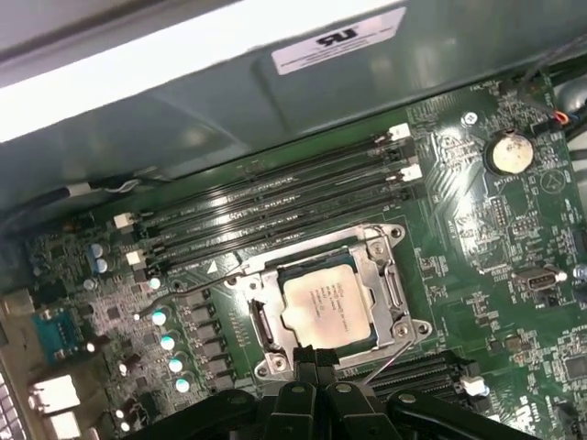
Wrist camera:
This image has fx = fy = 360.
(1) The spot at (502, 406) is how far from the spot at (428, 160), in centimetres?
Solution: My estimate is 14.6 centimeters.
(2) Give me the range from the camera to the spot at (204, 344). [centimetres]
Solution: 20.7 centimeters or so.
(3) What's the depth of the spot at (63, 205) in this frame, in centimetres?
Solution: It's 18.5 centimeters away.
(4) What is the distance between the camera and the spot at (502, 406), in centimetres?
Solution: Roughly 20.5 centimeters from the viewpoint.
